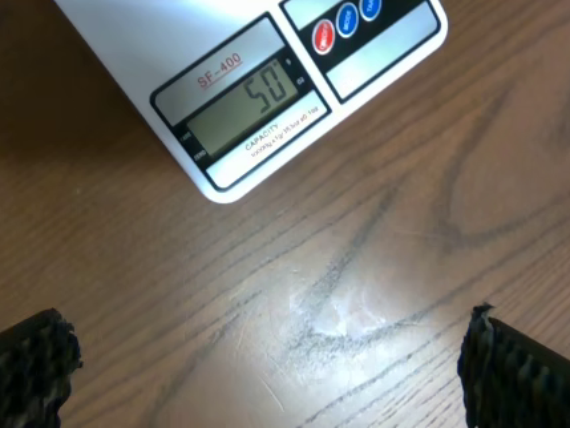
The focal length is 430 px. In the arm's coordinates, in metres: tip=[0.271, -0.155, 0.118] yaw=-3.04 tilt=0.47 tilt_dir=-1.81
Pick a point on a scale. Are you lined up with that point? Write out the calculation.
Scale: pixel (249, 40)
Going straight down, the gripper lands at: (227, 252)
Gap right in the image ≈ 0.007 m
Gap up in the image ≈ 0.100 m
Image right, in the arm's axes = (cos(yaw), sin(yaw)) = (cos(-3.04), sin(-3.04)) = (-0.995, -0.101)
Image up, in the arm's axes = (-sin(yaw), cos(yaw)) = (0.101, -0.995)
Move = gap right * image right + gap up * image up = 0.007 * (-0.995, -0.101) + 0.100 * (0.101, -0.995) = (0.003, -0.100) m
New position = tip + move = (0.271, -0.155) + (0.003, -0.100) = (0.274, -0.255) m
Distance to move = sqrt(0.003^2 + (-0.100)^2) = 0.100 m
Lined up (within 0.02 m)? 0.100 >= 0.02, so no
